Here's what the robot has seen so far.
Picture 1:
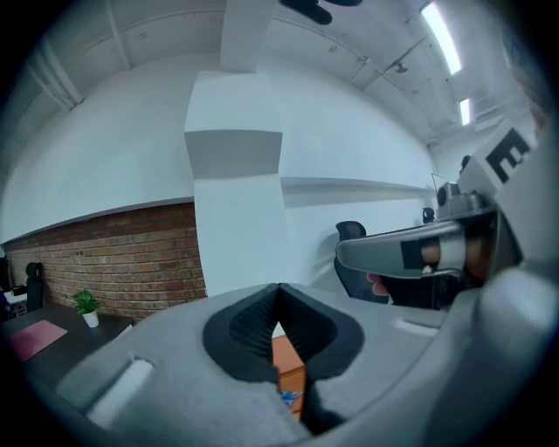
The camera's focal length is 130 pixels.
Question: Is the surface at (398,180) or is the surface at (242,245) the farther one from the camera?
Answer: the surface at (398,180)

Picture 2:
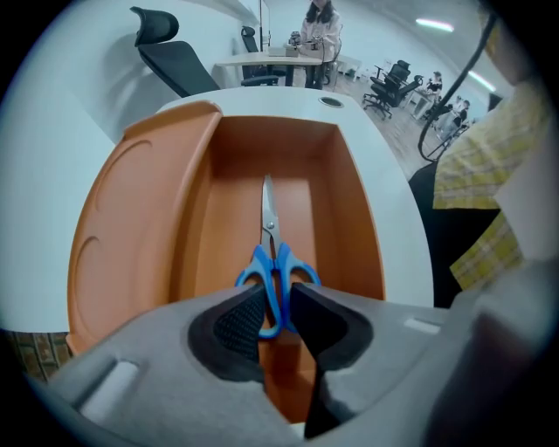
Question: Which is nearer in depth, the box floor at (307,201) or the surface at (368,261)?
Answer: the surface at (368,261)

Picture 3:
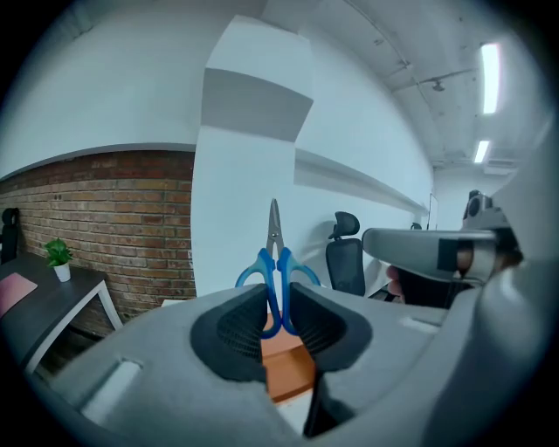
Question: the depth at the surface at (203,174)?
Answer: 17.4 inches

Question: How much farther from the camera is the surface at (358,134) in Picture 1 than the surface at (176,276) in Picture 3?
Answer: 16.0 inches

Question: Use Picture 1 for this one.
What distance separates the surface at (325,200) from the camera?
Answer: 38.0 inches

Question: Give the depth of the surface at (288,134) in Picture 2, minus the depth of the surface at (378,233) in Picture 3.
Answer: 1.3 inches

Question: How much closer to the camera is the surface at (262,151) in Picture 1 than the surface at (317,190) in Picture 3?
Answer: 12.4 inches

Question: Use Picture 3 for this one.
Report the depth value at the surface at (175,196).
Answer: 22.2 inches

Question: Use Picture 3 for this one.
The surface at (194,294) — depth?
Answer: 25.9 inches

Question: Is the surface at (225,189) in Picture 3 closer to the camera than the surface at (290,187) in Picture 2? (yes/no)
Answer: no

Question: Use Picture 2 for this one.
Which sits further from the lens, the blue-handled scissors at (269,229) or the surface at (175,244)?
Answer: the blue-handled scissors at (269,229)

